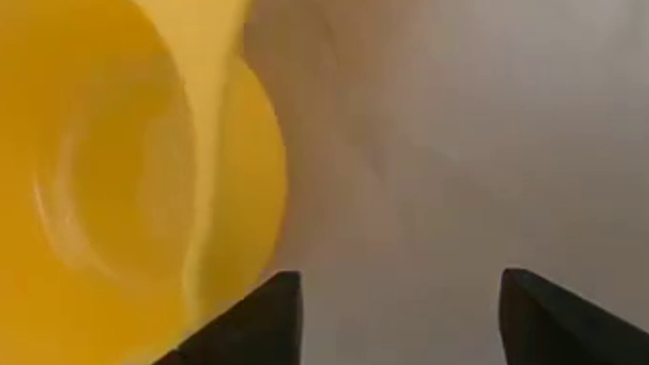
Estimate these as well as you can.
Sideways move to line up with the yellow cup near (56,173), please.
Answer: Left by 7.4 centimeters.
For the hand to aim right at the yellow cup, up or down according to its camera?
Answer: Up.
What's the depth of the yellow cup in this frame?
Answer: Approx. 13.9 centimeters.
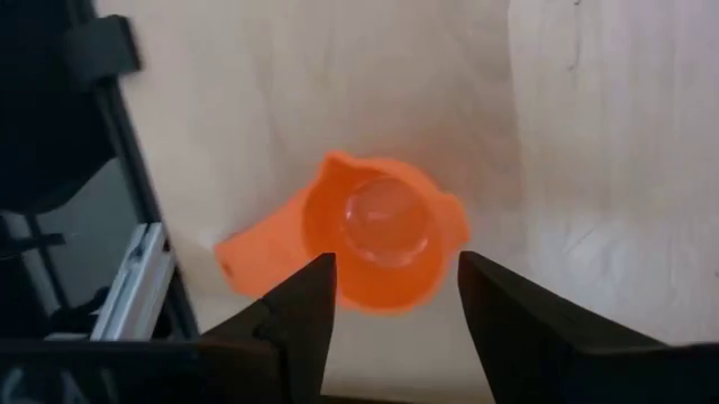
Sideways move to line up with the orange cup, please.
Answer: Left by 0.5 centimeters.
What's the depth of the orange cup in this frame?
Answer: Approx. 15.4 centimeters.
